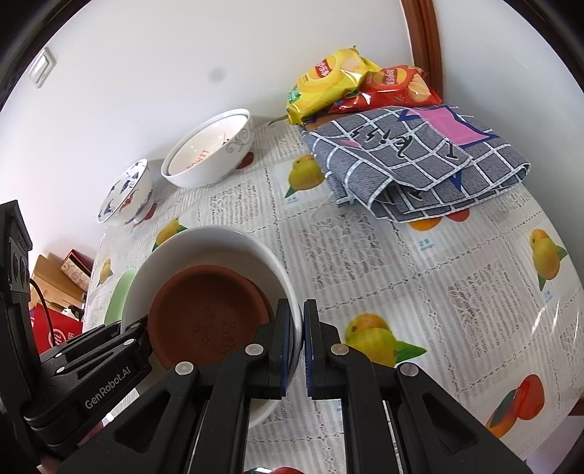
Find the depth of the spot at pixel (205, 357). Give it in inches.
Somewhere near 4.5 in.
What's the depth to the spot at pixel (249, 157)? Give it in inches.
Around 15.0 in.
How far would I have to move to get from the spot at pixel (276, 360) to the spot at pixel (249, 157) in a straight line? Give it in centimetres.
Around 37.7 cm.
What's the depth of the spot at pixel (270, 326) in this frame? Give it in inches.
Looks like 3.8 in.
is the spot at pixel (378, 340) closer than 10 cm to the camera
no
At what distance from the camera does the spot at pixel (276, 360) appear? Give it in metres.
That's 0.073 m.
